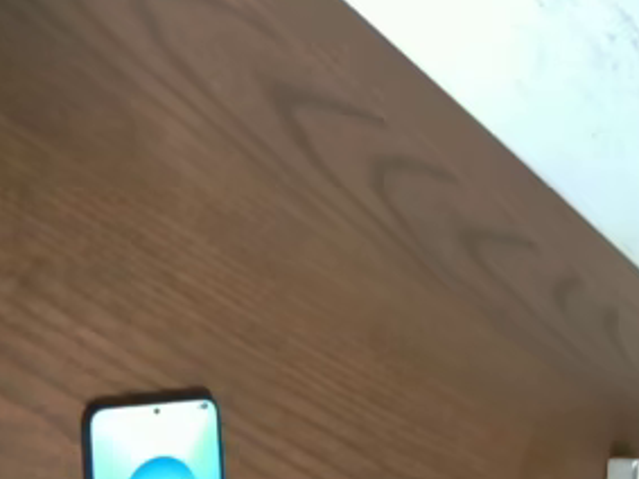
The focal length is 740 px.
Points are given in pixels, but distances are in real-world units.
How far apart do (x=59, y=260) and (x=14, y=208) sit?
0.104 ft

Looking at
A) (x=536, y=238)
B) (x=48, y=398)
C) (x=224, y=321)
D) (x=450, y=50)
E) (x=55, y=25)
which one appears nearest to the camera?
(x=48, y=398)

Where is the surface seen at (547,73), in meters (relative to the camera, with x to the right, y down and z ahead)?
(0.165, -0.119, 0.556)

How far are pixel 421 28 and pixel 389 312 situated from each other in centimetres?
20.4

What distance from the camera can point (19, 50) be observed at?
1.166ft

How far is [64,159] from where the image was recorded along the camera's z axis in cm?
36.0

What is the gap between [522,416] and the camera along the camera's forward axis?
589mm

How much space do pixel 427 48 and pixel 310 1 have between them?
101mm

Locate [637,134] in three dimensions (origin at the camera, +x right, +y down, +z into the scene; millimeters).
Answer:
(249, -81, 598)

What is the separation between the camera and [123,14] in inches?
15.77

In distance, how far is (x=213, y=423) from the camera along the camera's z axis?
0.377 meters

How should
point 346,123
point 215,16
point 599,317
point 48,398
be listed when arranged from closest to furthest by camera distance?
point 48,398, point 215,16, point 346,123, point 599,317

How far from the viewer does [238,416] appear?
40.0cm

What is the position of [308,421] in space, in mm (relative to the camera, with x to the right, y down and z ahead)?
(-7, 110, 435)

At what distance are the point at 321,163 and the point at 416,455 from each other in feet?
0.677

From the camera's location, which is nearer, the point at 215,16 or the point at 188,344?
the point at 188,344

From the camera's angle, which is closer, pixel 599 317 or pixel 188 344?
pixel 188 344

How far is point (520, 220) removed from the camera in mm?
637

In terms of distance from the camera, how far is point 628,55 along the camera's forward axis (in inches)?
20.71

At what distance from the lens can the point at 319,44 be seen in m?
0.503

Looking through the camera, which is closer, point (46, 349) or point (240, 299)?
point (46, 349)

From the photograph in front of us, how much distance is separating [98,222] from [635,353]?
0.580m

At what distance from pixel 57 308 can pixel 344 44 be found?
0.922 ft
